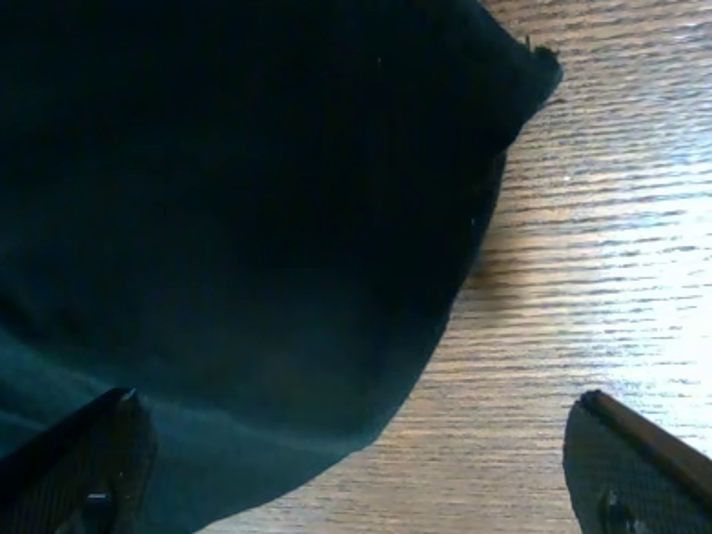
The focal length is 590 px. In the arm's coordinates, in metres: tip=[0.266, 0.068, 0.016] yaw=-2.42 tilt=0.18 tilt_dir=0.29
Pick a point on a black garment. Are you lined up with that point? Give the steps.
Black garment: pixel (162, 95)
Spot straight below the gripper: (378, 332)
Offset right in the picture ≈ -0.041 m
Offset up in the picture ≈ 0.046 m
Picture right, in the arm's axes = (cos(yaw), sin(yaw)) = (cos(-2.42), sin(-2.42)) = (-0.751, -0.661)
Picture up, in the arm's axes = (-sin(yaw), cos(yaw)) = (0.661, -0.751)
Move = offset right × picture right + offset up × picture up = -0.041 × (-0.751, -0.661) + 0.046 × (0.661, -0.751) = (0.061, -0.007) m
Goal = tip + move = (0.266, 0.068) + (0.061, -0.007) = (0.327, 0.061) m
Length of the move = √(0.061² + (-0.007)²) = 0.061 m
Lined up (within 0.02 m)? 0.061 ≥ 0.02, so no
